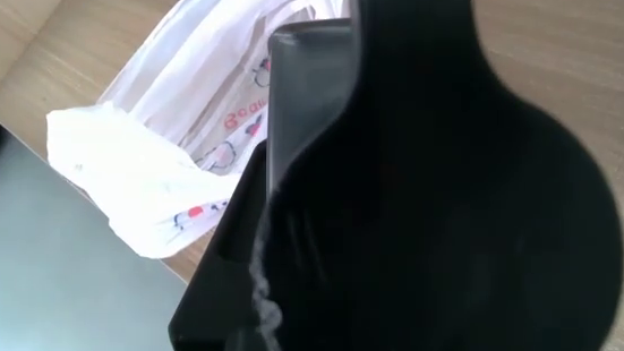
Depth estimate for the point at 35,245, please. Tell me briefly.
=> 1410mm or so.
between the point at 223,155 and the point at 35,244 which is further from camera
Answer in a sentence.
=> I think the point at 35,244.
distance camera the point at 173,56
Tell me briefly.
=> Around 386mm.
